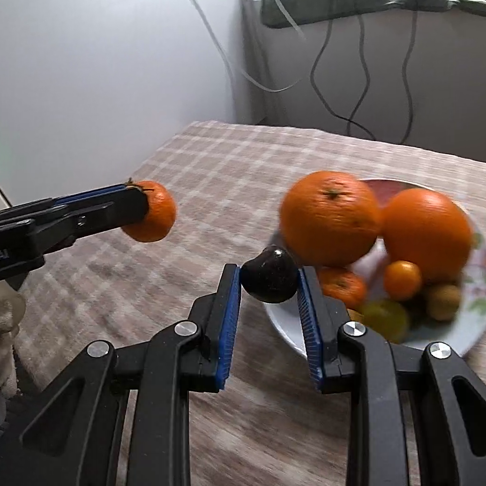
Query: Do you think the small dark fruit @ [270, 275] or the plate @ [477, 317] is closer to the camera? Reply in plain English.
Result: Of the plate @ [477, 317] and the small dark fruit @ [270, 275], the one nearer the lens is the small dark fruit.
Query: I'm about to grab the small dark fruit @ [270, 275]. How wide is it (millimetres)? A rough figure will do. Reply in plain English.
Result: Side to side, the width of the small dark fruit @ [270, 275] is about 24 mm.
